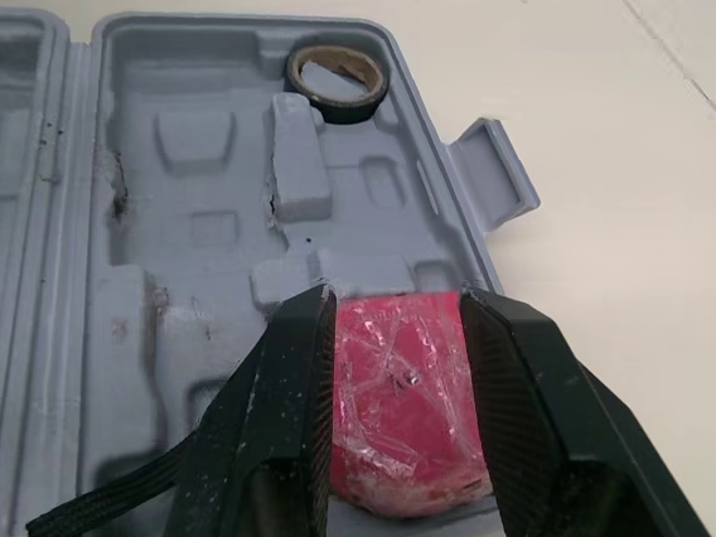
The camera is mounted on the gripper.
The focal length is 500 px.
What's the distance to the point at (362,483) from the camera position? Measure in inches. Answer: 4.4 in
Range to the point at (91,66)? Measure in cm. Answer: 17.4 cm
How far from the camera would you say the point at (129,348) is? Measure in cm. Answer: 12.7 cm
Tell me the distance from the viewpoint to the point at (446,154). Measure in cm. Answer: 17.7 cm
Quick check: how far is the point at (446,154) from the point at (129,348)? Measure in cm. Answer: 12.1 cm
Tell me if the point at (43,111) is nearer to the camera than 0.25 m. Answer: Yes
